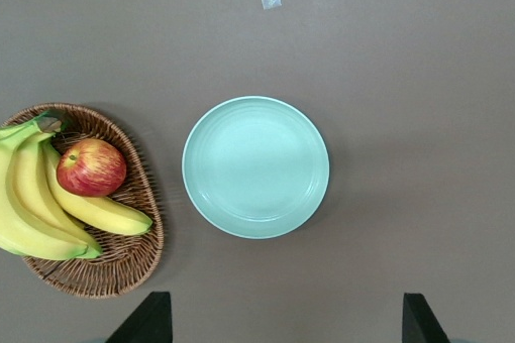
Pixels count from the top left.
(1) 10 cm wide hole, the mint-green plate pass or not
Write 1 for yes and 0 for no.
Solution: 0
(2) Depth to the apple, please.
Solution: 46.8 cm
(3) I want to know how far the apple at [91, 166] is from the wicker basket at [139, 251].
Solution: 15.5 cm
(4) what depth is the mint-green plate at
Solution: 54.5 cm
